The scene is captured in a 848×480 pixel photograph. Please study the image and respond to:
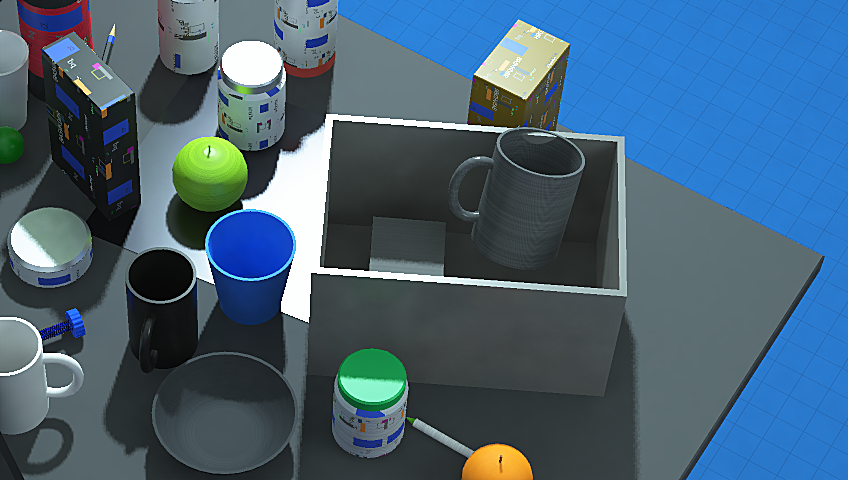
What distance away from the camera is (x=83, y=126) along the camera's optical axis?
2239mm

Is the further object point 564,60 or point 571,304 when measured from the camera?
point 564,60

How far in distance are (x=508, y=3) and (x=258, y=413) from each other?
1.711 metres

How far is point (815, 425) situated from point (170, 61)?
4.217ft

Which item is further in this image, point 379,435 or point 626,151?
point 626,151

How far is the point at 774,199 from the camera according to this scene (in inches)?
138.96

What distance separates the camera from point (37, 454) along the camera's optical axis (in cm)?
213.7

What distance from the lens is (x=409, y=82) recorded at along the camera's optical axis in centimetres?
246.7

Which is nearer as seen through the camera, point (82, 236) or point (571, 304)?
point (571, 304)

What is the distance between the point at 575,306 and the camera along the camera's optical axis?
6.904ft

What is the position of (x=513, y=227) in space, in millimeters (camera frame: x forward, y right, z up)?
(2170, 88, 12)

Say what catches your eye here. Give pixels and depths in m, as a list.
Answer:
- can (50,247): 2.249 m
- cup (250,257): 2.264 m

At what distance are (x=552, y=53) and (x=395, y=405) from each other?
42.4 cm

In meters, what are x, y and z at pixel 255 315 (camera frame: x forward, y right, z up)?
(2.231, -0.171, -0.076)

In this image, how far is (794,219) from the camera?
3507 mm

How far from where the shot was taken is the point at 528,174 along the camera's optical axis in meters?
2.136

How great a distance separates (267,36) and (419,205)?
1.067ft

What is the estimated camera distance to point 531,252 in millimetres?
2185
